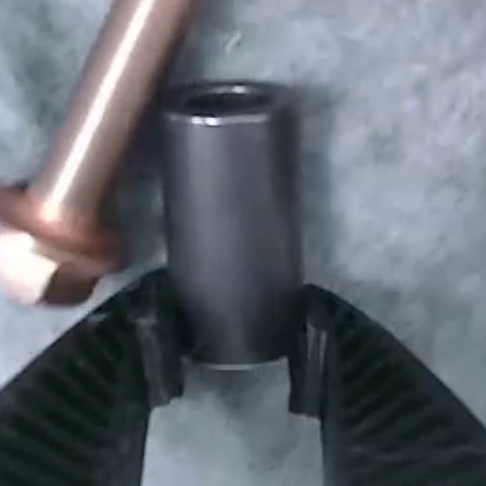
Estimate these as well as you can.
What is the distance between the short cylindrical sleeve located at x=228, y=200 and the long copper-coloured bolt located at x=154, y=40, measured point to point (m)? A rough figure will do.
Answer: 0.02 m
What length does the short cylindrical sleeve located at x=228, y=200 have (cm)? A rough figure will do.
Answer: 4 cm
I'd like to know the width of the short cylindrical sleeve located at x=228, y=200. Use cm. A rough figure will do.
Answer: 2 cm
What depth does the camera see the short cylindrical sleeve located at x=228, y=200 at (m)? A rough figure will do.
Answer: 0.11 m
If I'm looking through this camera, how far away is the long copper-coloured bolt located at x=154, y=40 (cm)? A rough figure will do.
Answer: 10 cm
